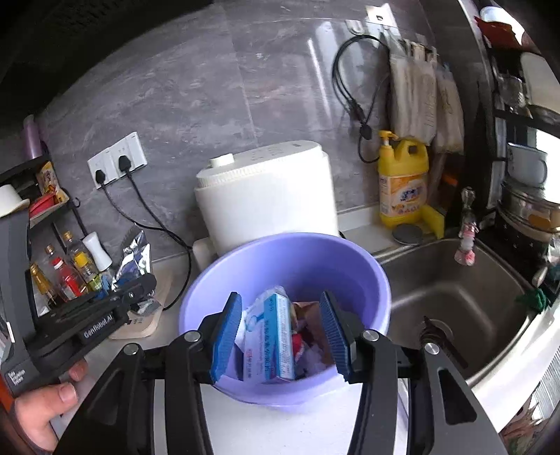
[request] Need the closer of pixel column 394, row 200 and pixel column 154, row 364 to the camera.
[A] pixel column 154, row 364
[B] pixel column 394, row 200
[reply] A
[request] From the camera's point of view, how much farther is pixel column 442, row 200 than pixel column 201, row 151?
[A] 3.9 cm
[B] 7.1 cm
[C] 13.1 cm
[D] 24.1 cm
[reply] B
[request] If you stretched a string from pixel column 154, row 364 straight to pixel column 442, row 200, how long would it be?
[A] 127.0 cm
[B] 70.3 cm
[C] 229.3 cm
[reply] B
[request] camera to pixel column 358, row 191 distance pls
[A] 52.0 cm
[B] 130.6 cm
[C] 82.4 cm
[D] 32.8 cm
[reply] A
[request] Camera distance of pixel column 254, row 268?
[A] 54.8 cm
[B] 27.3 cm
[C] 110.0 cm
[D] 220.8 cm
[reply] B
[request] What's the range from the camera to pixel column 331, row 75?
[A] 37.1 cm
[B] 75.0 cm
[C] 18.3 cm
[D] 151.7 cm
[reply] A
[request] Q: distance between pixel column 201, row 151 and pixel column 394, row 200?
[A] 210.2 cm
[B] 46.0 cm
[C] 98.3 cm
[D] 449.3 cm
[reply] B
